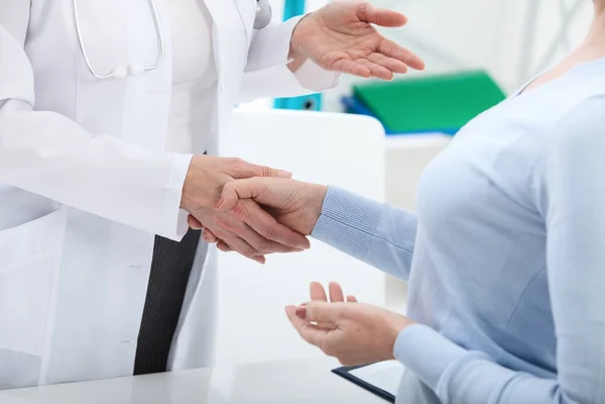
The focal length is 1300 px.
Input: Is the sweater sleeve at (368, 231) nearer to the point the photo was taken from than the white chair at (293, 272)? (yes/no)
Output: Yes.
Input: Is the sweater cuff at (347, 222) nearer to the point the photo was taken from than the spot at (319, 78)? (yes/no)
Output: Yes.
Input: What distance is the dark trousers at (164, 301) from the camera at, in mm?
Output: 1768 mm.
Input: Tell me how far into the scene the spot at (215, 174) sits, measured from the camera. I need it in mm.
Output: 1607 mm.
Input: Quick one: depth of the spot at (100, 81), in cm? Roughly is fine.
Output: 159 cm.
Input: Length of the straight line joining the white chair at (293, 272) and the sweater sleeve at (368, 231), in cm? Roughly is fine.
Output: 49 cm.
